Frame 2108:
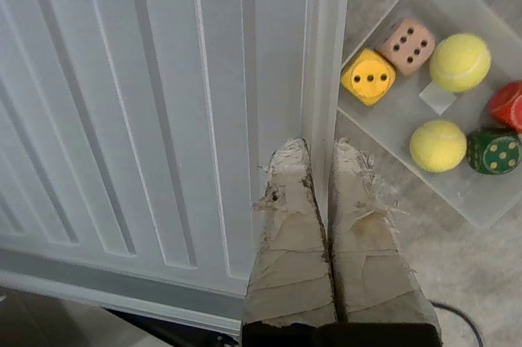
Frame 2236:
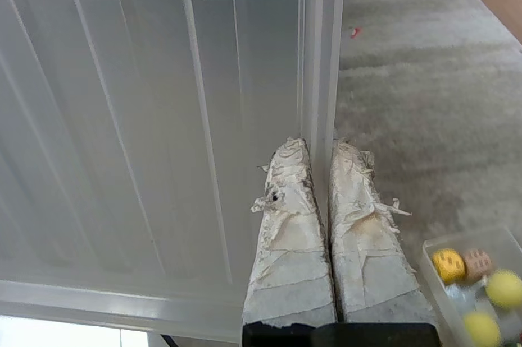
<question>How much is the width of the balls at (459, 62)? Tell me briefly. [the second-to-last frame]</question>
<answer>That'd be about 6.1 centimeters.</answer>
